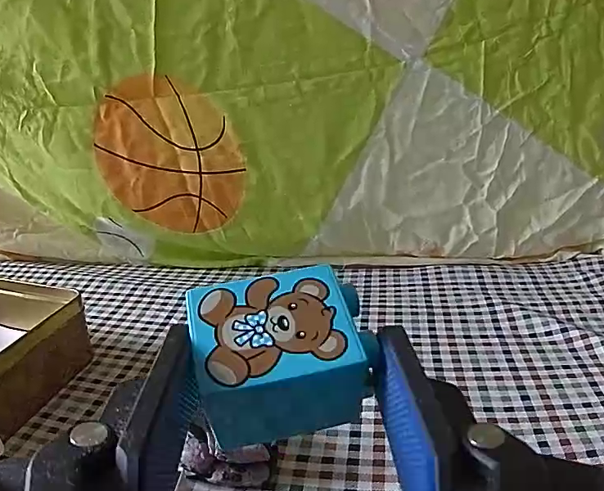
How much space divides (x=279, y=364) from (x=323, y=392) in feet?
0.040

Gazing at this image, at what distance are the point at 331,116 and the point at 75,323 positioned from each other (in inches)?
11.39

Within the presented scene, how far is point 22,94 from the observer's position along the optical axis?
0.451 metres

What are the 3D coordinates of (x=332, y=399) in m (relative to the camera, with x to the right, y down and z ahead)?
(0.007, 0.035, 0.112)

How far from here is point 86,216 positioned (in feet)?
1.658

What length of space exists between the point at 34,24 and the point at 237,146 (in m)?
0.253

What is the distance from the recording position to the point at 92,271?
20.60 inches

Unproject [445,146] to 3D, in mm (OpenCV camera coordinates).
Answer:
(139, -94, 466)

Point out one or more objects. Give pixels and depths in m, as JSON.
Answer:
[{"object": "blue teddy-bear block", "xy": [272, 348], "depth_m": 0.110}]

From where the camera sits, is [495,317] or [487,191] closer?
[495,317]

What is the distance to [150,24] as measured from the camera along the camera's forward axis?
1.413 feet

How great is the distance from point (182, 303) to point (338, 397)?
36.2cm

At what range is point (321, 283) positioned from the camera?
0.123 m

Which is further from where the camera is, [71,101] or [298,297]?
[71,101]

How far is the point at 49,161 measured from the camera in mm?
476

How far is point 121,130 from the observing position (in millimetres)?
464

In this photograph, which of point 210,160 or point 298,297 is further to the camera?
point 210,160

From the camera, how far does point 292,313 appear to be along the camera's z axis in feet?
0.384
